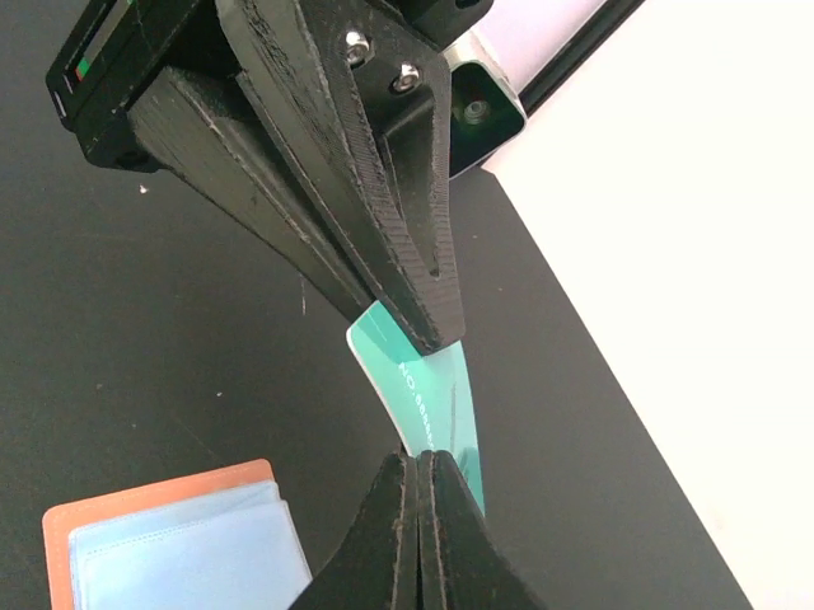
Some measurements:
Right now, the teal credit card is 2 cm from the gripper tips.
